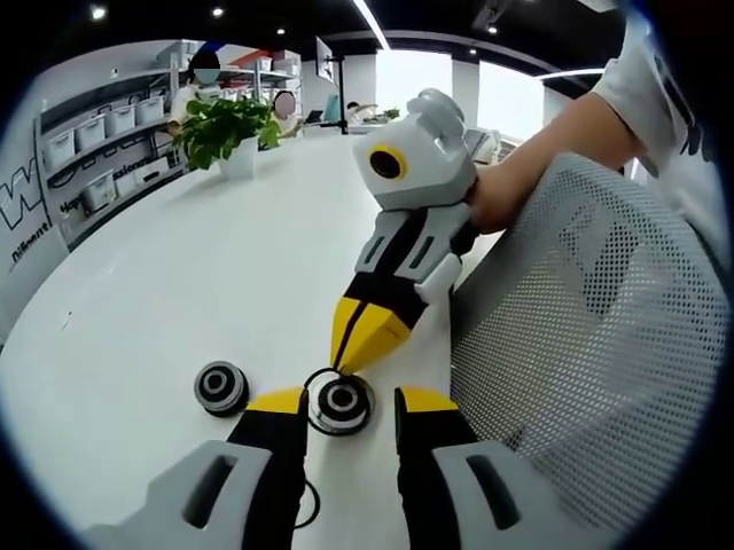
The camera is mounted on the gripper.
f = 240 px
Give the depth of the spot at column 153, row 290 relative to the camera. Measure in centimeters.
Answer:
It's 24.6 cm away.
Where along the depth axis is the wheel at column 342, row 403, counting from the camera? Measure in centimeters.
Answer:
I'd say 13.8 cm.
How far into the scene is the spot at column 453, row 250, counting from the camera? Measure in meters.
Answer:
It's 0.143 m away.
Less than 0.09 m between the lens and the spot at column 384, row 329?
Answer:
no
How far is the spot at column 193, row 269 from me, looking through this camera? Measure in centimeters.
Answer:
It's 28.1 cm away.
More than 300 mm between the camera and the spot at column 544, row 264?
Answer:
no
